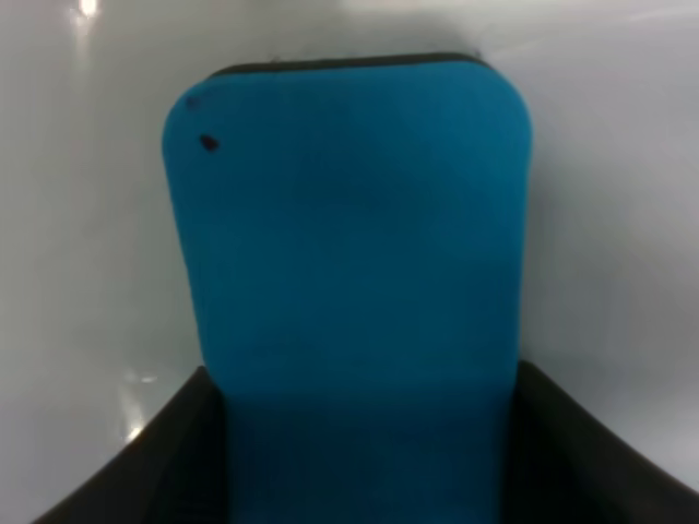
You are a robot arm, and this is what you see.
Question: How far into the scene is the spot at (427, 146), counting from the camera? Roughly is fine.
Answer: ~10 cm

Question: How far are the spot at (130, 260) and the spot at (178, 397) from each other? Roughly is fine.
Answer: ~3 cm

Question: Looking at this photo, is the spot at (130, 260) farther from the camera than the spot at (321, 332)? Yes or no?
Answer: yes

